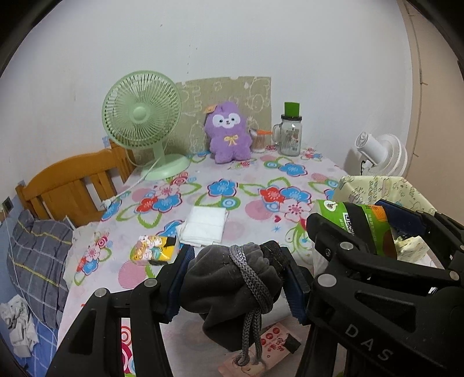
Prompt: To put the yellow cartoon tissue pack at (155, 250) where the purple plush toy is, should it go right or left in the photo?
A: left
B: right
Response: B: right

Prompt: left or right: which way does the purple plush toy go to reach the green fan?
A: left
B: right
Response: A: left

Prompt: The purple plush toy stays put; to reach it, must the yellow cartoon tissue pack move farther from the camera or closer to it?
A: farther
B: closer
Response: A: farther

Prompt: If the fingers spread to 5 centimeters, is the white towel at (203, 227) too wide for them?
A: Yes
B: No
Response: A: Yes

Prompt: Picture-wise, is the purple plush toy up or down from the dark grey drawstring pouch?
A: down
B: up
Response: B: up

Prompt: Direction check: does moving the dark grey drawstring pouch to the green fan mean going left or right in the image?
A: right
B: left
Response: B: left

